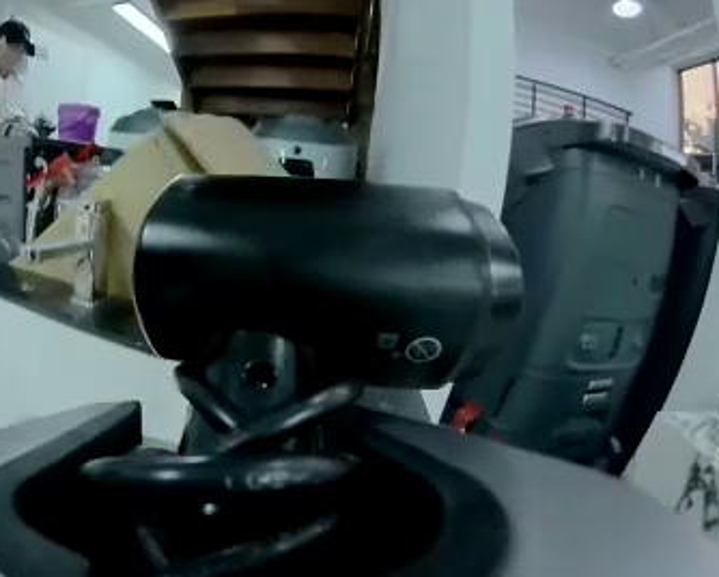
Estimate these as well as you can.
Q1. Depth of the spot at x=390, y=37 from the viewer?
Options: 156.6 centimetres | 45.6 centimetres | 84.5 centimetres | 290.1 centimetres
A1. 156.6 centimetres

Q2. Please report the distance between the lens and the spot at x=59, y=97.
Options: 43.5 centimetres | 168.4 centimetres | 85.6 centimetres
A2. 168.4 centimetres

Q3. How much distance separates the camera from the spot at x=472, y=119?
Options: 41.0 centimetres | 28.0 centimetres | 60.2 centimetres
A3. 60.2 centimetres

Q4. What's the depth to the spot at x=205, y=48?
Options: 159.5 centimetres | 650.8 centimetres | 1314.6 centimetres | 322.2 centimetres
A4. 159.5 centimetres

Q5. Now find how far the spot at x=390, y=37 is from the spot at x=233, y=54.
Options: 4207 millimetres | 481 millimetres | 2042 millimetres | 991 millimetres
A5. 991 millimetres

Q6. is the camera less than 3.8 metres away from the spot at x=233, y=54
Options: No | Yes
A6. Yes

